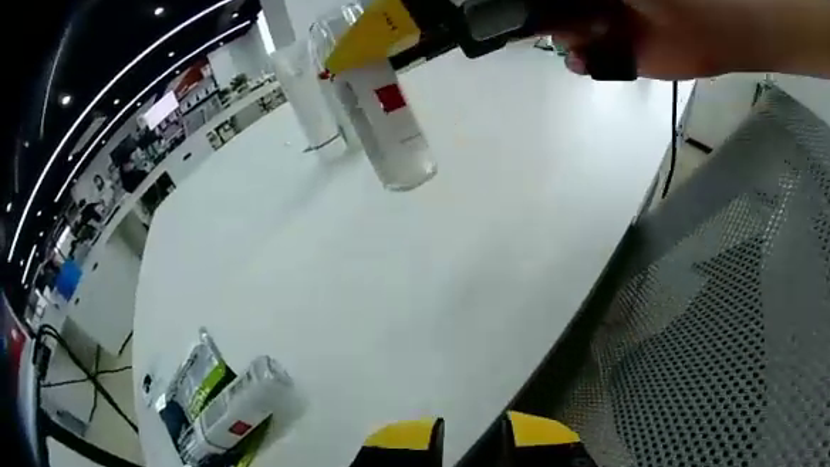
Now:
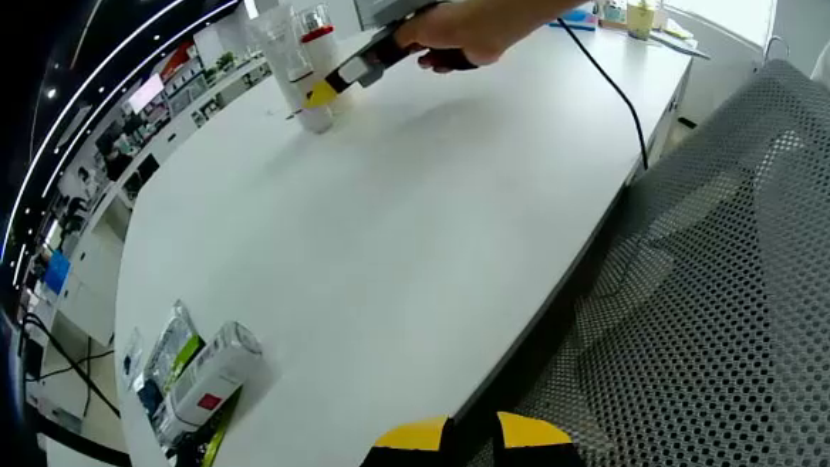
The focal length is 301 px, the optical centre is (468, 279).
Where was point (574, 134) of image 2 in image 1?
[589, 164]
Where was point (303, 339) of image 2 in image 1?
[333, 371]
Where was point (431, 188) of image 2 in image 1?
[453, 223]
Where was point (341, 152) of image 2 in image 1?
[363, 185]
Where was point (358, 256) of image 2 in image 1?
[385, 291]
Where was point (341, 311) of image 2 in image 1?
[370, 345]
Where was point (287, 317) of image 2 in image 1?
[317, 348]
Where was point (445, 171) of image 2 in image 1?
[466, 206]
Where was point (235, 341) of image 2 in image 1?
[267, 374]
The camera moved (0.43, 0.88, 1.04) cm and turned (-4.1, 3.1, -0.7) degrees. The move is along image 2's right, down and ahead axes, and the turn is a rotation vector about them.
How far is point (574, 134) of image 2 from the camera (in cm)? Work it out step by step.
In image 1: (589, 164)
Lens distortion: too large to triangulate
Depth by eye ≈ 25.2 cm
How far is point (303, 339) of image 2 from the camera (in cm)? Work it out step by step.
In image 1: (333, 371)
Lens distortion: too large to triangulate
Depth by eye ≈ 16.4 cm
